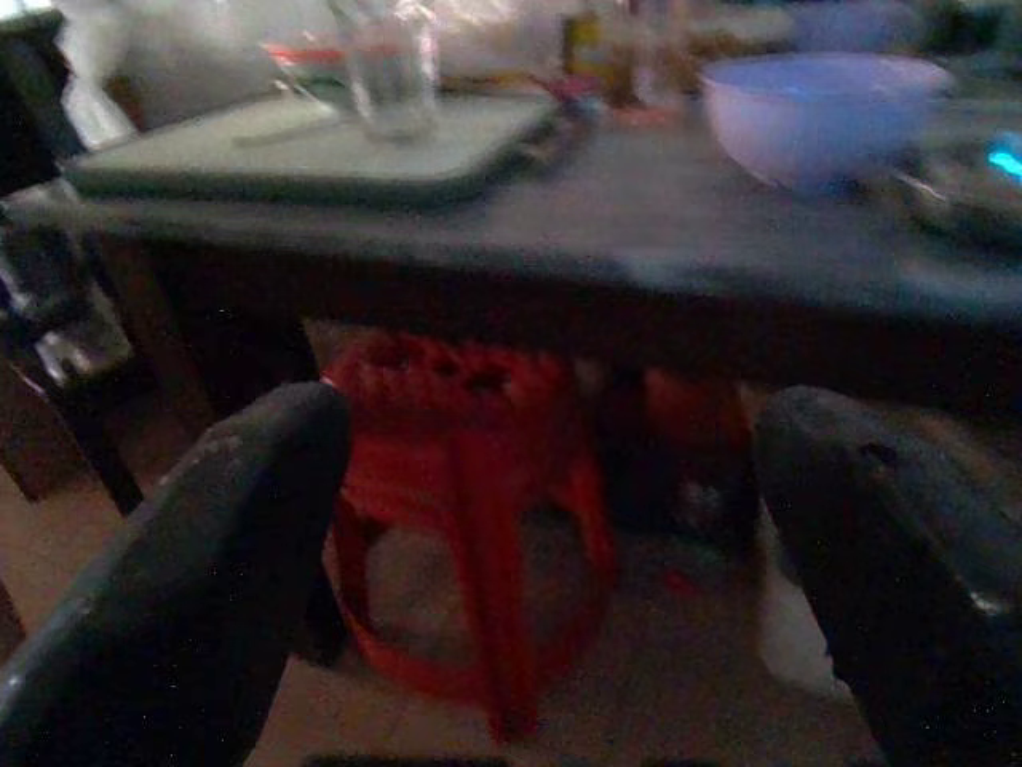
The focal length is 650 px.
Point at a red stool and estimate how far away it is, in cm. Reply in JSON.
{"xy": [470, 432], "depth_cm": 60.2}
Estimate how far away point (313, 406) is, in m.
0.090
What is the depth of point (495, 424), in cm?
61.4
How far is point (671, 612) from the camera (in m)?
0.944
